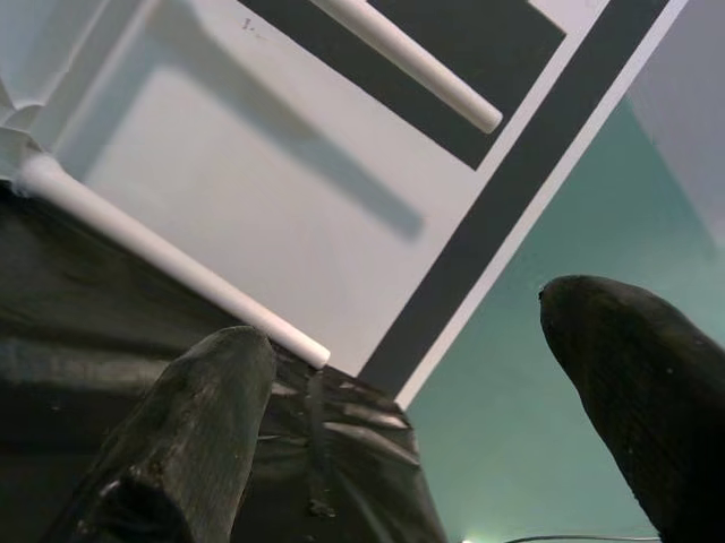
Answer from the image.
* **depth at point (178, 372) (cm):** 7.0
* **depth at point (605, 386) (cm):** 7.5
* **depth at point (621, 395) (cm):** 7.1
